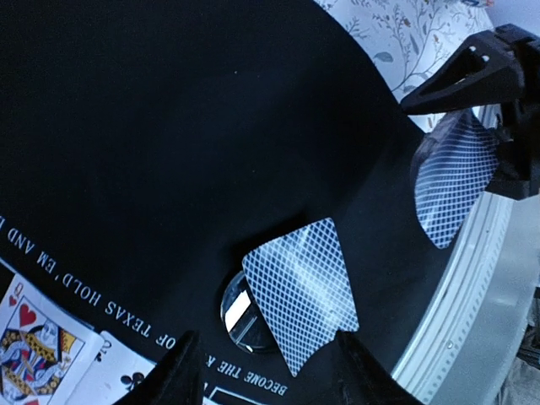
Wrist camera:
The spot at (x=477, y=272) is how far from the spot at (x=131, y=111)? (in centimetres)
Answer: 39.7 cm
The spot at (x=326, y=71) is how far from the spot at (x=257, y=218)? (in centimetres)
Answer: 11.1 cm
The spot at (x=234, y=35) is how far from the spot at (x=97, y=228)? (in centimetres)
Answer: 13.5 cm
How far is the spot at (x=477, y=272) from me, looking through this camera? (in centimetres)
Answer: 29.0 cm
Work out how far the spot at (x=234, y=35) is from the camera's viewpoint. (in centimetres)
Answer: 15.6 cm
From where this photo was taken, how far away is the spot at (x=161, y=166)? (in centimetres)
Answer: 14.1 cm
